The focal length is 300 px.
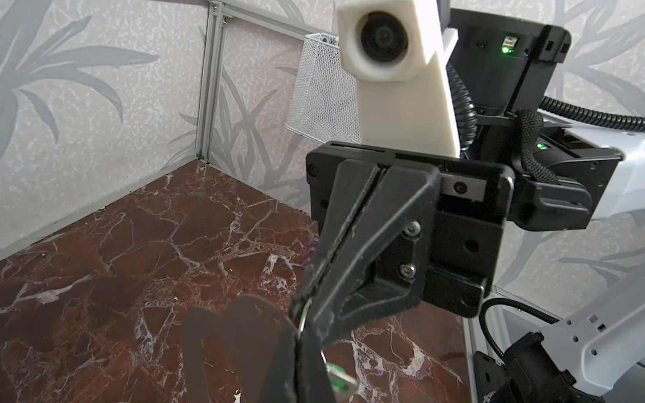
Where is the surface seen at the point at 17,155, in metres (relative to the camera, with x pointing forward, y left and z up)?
(0.411, 0.462, 0.065)

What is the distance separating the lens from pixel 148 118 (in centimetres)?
61.7

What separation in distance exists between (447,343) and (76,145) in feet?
2.43

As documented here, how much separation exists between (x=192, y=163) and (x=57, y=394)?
1.710 ft

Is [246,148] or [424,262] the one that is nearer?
[424,262]

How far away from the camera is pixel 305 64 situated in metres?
0.55

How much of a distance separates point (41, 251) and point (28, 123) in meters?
0.19

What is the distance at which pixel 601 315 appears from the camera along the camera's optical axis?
37.3 cm

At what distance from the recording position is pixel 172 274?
0.49m

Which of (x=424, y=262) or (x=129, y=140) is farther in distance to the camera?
(x=129, y=140)

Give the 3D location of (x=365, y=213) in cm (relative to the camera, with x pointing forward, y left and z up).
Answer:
(12.8, -1.7, -0.4)

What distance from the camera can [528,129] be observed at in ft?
0.67

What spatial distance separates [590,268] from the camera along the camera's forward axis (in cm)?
67.7

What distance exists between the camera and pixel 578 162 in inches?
8.37

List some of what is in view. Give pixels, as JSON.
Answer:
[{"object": "green key", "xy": [337, 378]}]

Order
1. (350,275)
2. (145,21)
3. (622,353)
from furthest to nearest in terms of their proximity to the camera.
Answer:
(145,21)
(622,353)
(350,275)

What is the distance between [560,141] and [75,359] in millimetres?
540

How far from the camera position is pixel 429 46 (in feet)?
0.36
